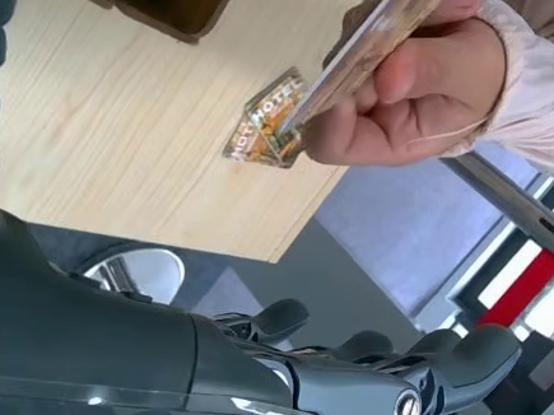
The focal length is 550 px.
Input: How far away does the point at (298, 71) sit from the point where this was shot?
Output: Roughly 46.4 centimetres.
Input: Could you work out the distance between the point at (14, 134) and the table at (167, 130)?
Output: Roughly 10.3 centimetres.
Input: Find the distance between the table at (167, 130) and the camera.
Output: Roughly 43.0 centimetres.
